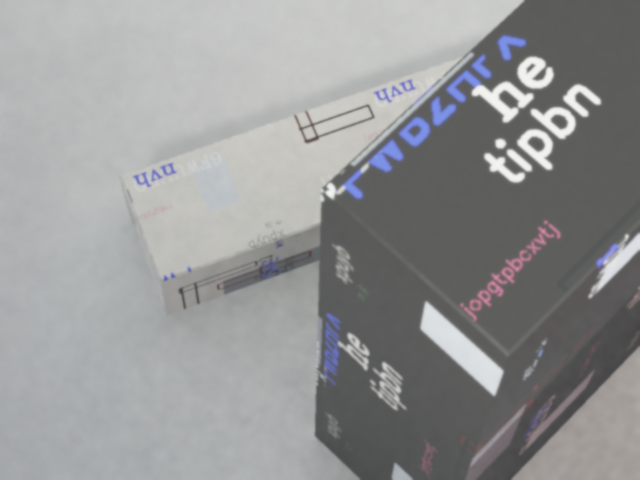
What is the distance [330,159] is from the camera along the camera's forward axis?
654 millimetres

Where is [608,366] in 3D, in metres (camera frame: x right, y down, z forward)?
(0.105, 0.046, 0.628)

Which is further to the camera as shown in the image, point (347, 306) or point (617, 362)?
point (617, 362)

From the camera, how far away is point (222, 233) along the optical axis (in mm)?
642

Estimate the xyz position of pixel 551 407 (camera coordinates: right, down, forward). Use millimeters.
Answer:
(77, 56, 577)

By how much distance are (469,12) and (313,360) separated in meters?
0.166

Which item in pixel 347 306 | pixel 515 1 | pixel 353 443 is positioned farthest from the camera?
pixel 515 1

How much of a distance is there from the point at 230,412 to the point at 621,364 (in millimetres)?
150

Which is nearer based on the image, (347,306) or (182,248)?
(347,306)

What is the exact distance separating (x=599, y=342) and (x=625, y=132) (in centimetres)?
12.3

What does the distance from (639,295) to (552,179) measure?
11.8 centimetres

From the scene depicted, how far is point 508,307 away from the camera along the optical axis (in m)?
0.427

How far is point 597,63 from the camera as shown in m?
0.453

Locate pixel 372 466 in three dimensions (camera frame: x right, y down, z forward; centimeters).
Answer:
(1.9, 8.0, 61.4)

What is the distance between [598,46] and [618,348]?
18.2cm

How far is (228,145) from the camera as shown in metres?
0.656

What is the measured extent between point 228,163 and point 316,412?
102 mm

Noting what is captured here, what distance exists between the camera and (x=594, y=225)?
0.435 metres

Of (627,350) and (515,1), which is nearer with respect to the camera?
(627,350)

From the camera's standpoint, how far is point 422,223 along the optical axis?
1.427ft

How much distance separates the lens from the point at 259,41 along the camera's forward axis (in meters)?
0.715

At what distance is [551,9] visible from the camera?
45.9cm

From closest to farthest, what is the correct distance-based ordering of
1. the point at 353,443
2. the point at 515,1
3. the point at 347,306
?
the point at 347,306 → the point at 353,443 → the point at 515,1
